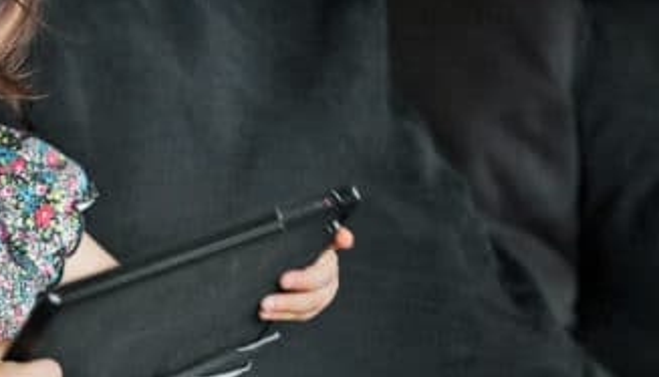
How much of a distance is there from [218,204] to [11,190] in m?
0.22

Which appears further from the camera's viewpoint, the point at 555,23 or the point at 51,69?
the point at 555,23

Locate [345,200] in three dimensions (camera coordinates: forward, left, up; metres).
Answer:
(1.24, -0.01, -0.01)

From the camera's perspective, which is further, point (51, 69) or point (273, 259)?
point (51, 69)

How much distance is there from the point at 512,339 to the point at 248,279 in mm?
431

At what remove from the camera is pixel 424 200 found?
161 cm

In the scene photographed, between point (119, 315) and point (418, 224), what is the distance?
1.83 ft

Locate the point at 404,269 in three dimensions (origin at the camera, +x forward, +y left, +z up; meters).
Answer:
(1.54, -0.07, -0.08)

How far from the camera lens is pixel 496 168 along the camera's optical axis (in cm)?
195

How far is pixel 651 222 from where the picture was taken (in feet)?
6.53

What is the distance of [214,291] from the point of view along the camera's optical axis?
3.84 feet

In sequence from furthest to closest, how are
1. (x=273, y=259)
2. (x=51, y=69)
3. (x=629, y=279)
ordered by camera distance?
(x=629, y=279) → (x=51, y=69) → (x=273, y=259)

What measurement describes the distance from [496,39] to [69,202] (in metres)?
0.78

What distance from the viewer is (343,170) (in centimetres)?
156

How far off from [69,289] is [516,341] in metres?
0.67

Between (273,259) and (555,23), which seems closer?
(273,259)

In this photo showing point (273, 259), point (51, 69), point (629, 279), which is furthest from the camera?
point (629, 279)

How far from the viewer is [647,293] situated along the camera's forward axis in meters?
1.97

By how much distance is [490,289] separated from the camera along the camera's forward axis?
160 centimetres

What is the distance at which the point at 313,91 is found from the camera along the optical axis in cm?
158

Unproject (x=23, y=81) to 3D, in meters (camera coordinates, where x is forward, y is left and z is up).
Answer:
(1.40, 0.27, 0.09)

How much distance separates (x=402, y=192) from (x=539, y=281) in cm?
35

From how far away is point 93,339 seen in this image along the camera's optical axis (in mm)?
1079
